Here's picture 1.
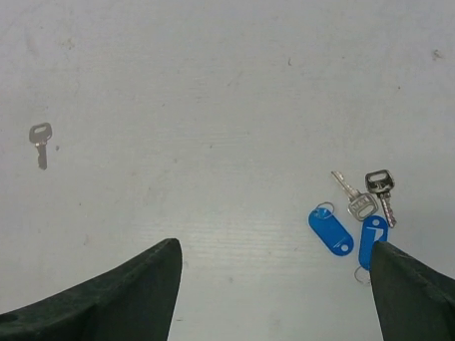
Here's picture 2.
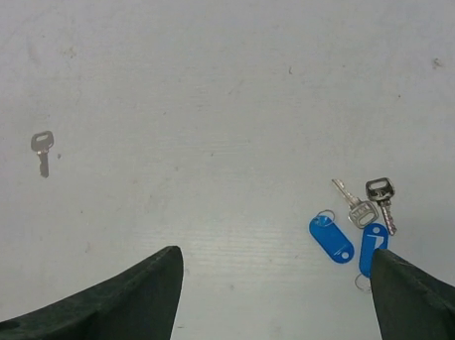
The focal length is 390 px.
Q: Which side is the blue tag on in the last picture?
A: Right.
